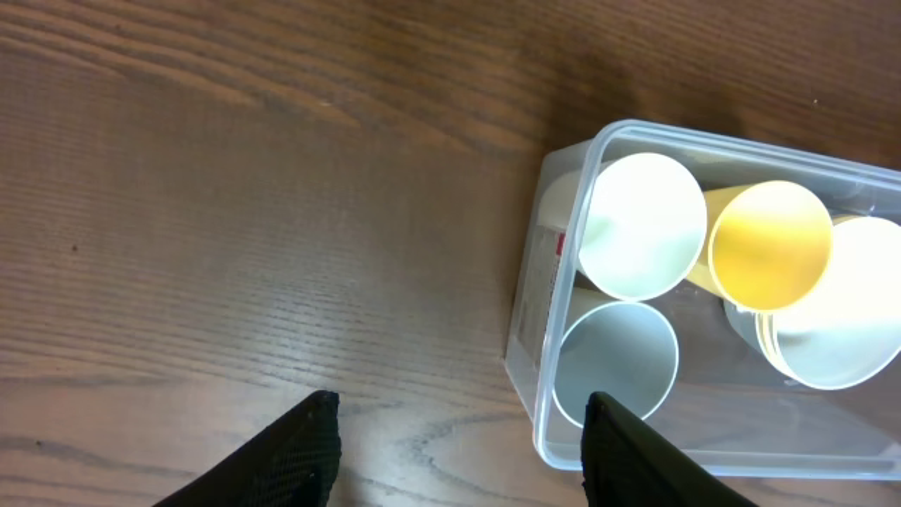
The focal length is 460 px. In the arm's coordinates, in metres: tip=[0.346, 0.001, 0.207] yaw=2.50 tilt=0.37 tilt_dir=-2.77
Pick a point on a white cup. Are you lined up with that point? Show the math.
White cup: pixel (617, 359)
Going straight down, the gripper lands at: (387, 256)
Gap right in the image ≈ 0.142 m
Gap up in the image ≈ -0.061 m
Image right, in the arm's axes = (cos(yaw), sin(yaw)) = (cos(2.50), sin(2.50)) = (-0.801, 0.598)
Image up, in the arm's axes = (-sin(yaw), cos(yaw)) = (-0.598, -0.801)
Move = gap right · image right + gap up · image up = 0.142 · (-0.801, 0.598) + (-0.061) · (-0.598, -0.801) = (-0.077, 0.134) m
Goal = tip + move = (0.346, 0.001) + (-0.077, 0.134) = (0.269, 0.135) m
Distance to move = √((-0.077)² + 0.134²) = 0.155 m
Lined up (within 0.02 m)? 0.155 ≥ 0.02, so no
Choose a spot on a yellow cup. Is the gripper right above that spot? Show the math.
Yellow cup: pixel (762, 265)
Going straight down, the gripper lands at: (387, 256)
Gap right in the image ≈ 0.224 m
Gap up in the image ≈ 0.003 m
Image right, in the arm's axes = (cos(yaw), sin(yaw)) = (cos(2.50), sin(2.50)) = (-0.801, 0.598)
Image up, in the arm's axes = (-sin(yaw), cos(yaw)) = (-0.598, -0.801)
Move = gap right · image right + gap up · image up = 0.224 · (-0.801, 0.598) + 0.003 · (-0.598, -0.801) = (-0.181, 0.132) m
Goal = tip + move = (0.346, 0.001) + (-0.181, 0.132) = (0.165, 0.133) m
Distance to move = √((-0.181)² + 0.132²) = 0.224 m
Lined up (within 0.02 m)? 0.224 ≥ 0.02, so no
